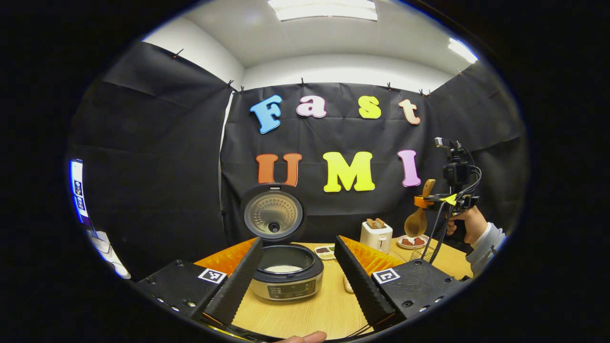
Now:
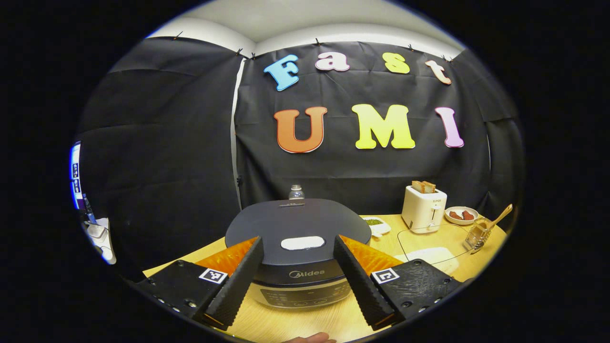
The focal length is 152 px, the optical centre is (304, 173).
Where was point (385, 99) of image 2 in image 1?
[353, 146]
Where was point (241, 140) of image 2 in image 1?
[226, 178]
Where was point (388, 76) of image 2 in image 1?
[359, 122]
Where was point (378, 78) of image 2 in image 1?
[350, 125]
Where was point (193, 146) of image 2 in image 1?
[184, 179]
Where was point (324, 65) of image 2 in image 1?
[304, 110]
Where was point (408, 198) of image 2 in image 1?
[363, 231]
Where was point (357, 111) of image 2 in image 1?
[327, 159]
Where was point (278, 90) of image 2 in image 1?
[261, 133]
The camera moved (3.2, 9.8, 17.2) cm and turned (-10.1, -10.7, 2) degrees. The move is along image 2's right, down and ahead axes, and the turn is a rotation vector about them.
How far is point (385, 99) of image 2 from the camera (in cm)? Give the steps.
Match in image 1: (353, 146)
Lens distortion: too large to triangulate
Depth ≈ 66.3 cm
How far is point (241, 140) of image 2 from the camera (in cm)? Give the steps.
Match in image 1: (226, 178)
Lens distortion: too large to triangulate
Depth ≈ 88.2 cm
